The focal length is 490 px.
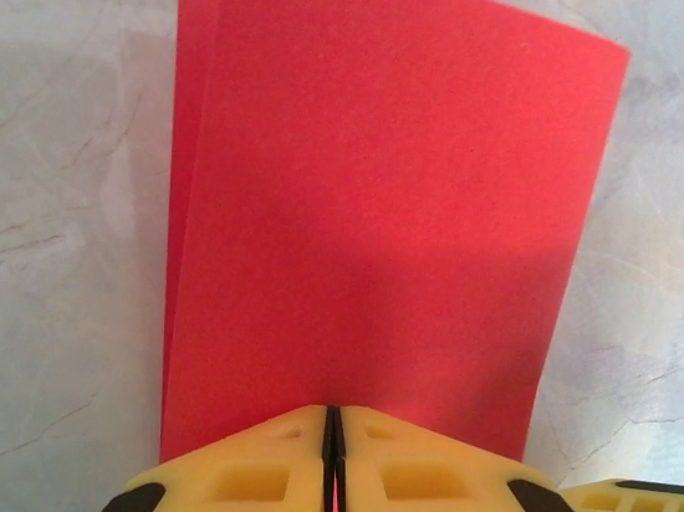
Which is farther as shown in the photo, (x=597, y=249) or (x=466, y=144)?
(x=597, y=249)

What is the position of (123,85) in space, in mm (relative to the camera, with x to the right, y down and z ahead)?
(-31, -24, 67)

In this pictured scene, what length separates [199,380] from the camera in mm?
78

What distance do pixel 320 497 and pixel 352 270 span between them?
1.51 inches

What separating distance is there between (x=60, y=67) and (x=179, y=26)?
1.7cm

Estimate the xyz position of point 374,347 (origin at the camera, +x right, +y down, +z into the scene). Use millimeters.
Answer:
(6, 18, 95)

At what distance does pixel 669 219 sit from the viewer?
0.17m

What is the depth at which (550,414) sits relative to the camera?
152mm

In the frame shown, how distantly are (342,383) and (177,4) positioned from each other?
6.9 cm

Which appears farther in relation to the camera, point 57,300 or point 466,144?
point 466,144

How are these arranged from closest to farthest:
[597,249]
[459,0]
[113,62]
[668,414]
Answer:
[113,62] < [459,0] < [597,249] < [668,414]

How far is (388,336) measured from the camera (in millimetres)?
96

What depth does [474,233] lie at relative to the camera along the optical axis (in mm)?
102

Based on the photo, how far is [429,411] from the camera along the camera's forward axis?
108 millimetres

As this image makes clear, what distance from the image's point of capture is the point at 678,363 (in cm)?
20.1

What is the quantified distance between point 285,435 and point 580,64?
0.10 m

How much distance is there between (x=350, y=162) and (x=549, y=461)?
0.426ft

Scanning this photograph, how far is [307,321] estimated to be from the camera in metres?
0.09

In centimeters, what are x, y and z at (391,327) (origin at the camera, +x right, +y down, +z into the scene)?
(1.0, 1.4, 9.6)

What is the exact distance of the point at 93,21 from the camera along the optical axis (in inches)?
2.48

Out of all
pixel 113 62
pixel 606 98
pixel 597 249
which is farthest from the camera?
pixel 597 249

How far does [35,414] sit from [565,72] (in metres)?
0.12

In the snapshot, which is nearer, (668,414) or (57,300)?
(57,300)
